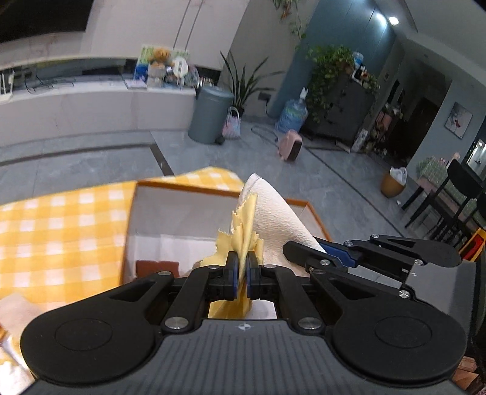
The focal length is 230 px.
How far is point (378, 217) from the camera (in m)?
1.711
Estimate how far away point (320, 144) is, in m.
2.664
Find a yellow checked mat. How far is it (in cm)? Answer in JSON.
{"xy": [61, 231], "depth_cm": 28.2}
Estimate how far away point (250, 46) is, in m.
1.675
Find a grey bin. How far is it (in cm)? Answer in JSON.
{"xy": [210, 114], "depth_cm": 145.7}
